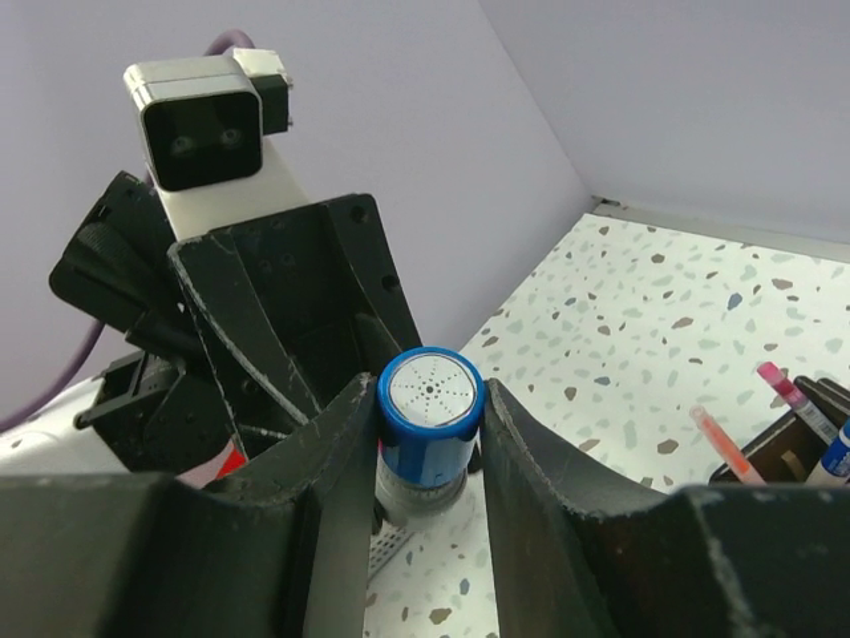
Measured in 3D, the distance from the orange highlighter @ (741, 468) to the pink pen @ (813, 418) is 0.050 meters.
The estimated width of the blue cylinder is 0.022 meters.
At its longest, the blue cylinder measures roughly 0.037 meters.
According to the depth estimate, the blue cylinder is 0.130 meters from the camera.
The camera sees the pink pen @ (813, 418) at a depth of 0.284 meters.
